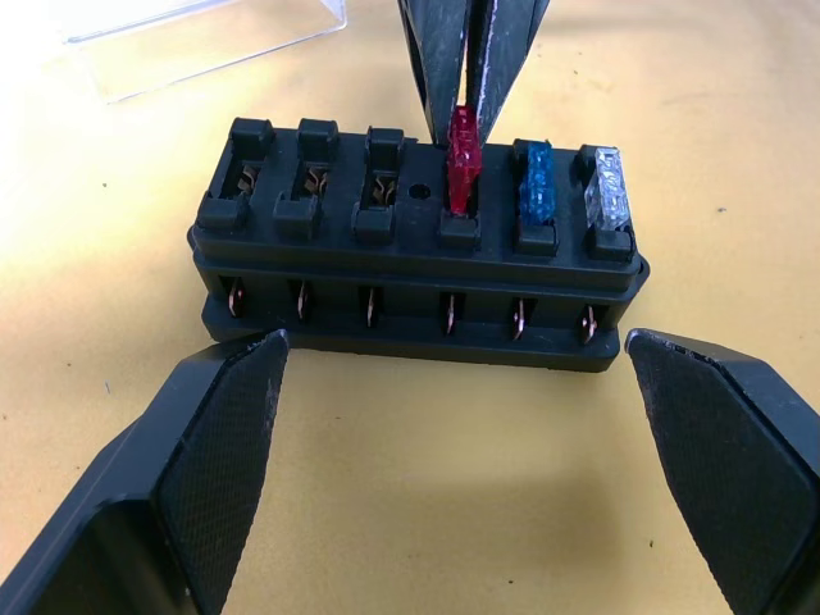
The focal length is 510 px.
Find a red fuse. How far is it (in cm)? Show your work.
Pixel: (465, 150)
Endpoints: (464, 106), (464, 214)
Size in pixels = 214 - 106 = 108 px
Actual size ≈ 2.1 cm
Distance = focal length × actual size / size in pixels = 510 × 2.1 / 108 = 9.9 cm
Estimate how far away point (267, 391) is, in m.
0.088
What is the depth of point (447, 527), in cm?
9.9
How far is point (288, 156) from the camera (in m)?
0.113
